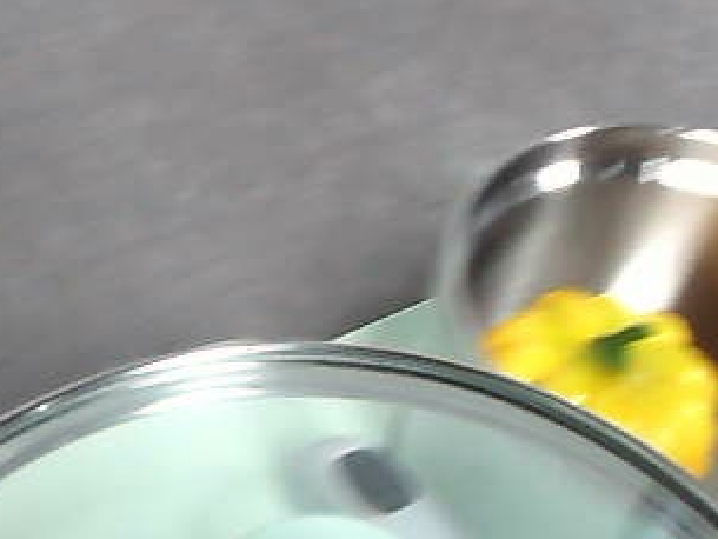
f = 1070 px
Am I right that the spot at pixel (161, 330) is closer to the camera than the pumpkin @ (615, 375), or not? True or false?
false
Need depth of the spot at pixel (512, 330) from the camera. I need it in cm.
approximately 34.2 centimetres
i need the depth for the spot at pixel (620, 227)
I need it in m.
approximately 0.385 metres
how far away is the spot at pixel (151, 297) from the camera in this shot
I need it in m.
approximately 0.466 metres
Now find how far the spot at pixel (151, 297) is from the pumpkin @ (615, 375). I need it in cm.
approximately 21.8 centimetres
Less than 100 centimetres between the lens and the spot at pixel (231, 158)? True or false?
true
